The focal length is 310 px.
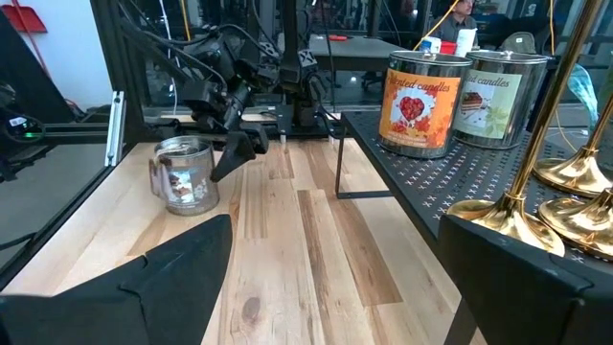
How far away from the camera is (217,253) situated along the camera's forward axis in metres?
0.092

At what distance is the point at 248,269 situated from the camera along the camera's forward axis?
34.9 centimetres

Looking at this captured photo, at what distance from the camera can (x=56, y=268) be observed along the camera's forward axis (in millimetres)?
340

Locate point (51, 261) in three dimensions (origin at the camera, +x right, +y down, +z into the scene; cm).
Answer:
(-29.7, 10.1, 35.0)

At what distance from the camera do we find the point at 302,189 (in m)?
0.509

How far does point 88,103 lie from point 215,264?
3.772 meters

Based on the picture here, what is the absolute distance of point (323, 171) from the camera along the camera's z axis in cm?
57.0

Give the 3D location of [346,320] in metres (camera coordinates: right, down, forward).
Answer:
(0.033, 0.142, 0.297)

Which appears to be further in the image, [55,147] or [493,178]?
[55,147]

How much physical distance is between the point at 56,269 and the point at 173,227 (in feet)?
0.417

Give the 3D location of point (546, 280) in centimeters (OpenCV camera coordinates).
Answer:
(4.9, 2.3, 6.5)

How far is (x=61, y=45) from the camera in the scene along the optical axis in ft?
9.209

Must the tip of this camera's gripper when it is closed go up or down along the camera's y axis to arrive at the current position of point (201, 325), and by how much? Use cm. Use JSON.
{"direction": "down", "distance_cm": 2.3}

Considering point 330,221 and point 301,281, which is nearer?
point 301,281

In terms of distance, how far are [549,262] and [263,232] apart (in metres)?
0.363

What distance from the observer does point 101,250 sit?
14.48 inches

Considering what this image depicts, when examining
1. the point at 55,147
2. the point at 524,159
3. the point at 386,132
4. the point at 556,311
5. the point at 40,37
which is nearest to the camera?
the point at 556,311

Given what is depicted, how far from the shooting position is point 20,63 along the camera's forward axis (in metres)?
2.142

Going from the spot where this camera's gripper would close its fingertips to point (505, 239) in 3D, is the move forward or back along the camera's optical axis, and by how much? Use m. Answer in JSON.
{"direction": "back", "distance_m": 0.025}

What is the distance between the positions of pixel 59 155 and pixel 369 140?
0.601 meters

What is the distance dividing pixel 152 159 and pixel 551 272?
435mm

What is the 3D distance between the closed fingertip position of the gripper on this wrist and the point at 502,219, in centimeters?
13.3

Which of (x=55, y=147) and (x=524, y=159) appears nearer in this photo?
(x=524, y=159)

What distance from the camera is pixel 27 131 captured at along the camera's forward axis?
62.7 centimetres

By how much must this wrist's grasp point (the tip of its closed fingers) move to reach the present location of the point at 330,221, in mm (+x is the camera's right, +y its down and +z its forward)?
(16, 50, 326)

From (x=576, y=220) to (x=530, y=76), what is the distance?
0.547ft

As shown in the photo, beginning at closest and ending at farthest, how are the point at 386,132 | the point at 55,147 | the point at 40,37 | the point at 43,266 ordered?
1. the point at 386,132
2. the point at 43,266
3. the point at 55,147
4. the point at 40,37
